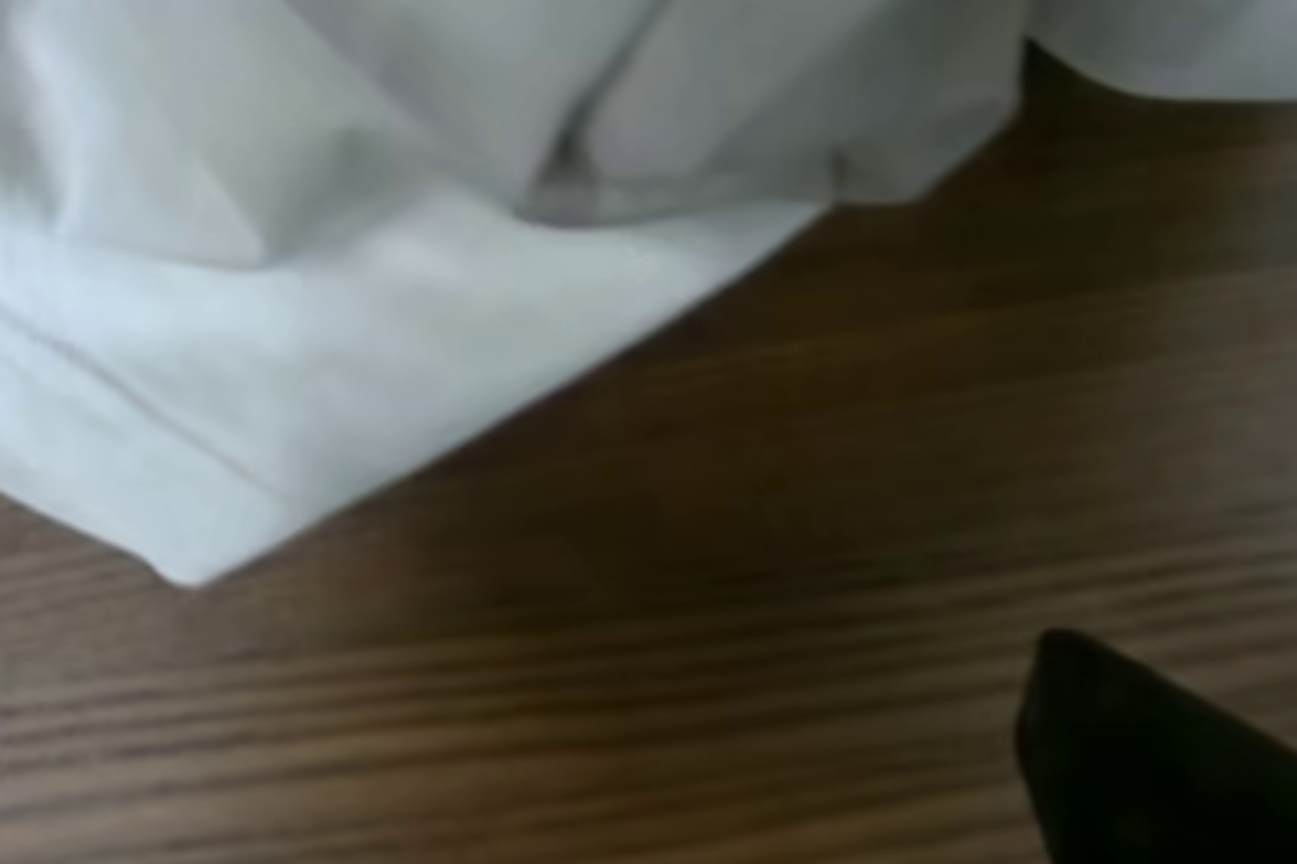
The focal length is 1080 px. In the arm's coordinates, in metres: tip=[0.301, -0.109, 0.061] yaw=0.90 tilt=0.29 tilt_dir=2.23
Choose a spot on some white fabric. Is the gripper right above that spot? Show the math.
White fabric: pixel (74, 48)
Going straight down, the gripper lands at: (473, 438)
Offset right in the image ≈ -0.056 m
Offset up in the image ≈ 0.058 m
Image right, in the arm's axes = (cos(yaw), sin(yaw)) = (cos(0.90), sin(0.90)) = (0.622, 0.783)
Image up, in the arm's axes = (-sin(yaw), cos(yaw)) = (-0.783, 0.622)
Move = offset right × image right + offset up × image up = -0.056 × (0.622, 0.783) + 0.058 × (-0.783, 0.622) = (-0.080, -0.008) m
New position = tip + move = (0.301, -0.109) + (-0.080, -0.008) = (0.221, -0.117) m
Length of the move = √((-0.080)² + (-0.008)²) = 0.080 m
Lined up (within 0.02 m)? 0.080 ≥ 0.02, so no
